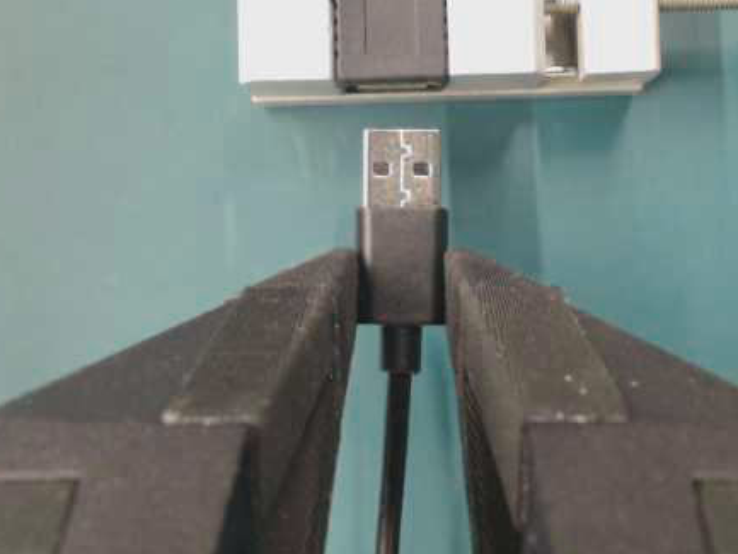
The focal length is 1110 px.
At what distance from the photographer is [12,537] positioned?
7.2cm

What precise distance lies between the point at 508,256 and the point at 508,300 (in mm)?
63

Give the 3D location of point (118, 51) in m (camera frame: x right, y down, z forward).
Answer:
(-0.043, -0.038, 0.190)

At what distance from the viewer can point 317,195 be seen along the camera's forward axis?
18.8 centimetres

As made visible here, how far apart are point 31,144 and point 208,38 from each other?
35 millimetres

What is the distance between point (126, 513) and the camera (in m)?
0.07

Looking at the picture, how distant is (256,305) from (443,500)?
7.5 cm

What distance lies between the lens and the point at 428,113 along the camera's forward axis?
0.19 m

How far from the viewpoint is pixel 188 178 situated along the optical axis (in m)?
0.19

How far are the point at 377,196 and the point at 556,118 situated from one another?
0.04m

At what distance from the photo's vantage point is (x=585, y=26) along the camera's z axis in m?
0.16

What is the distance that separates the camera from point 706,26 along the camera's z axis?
0.19 meters

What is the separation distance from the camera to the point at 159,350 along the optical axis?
104 mm

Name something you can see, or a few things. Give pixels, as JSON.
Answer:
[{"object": "USB cable", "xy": [401, 259]}]

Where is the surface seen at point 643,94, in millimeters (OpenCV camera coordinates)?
(47, -31, 188)
